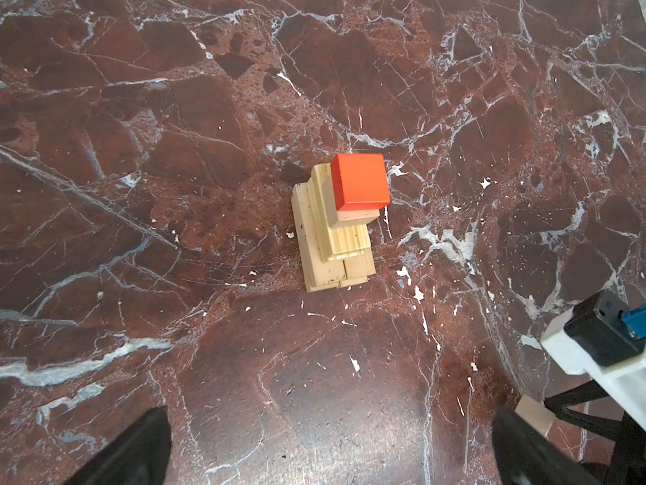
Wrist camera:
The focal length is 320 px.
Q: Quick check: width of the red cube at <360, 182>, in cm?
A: Around 3 cm across.
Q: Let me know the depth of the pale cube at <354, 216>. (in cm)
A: I'd estimate 20 cm.
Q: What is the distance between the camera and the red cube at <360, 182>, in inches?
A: 8 in or so.
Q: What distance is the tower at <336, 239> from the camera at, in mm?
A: Roughly 217 mm from the viewpoint.
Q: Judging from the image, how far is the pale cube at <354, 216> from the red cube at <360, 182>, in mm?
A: I'd say 21 mm.
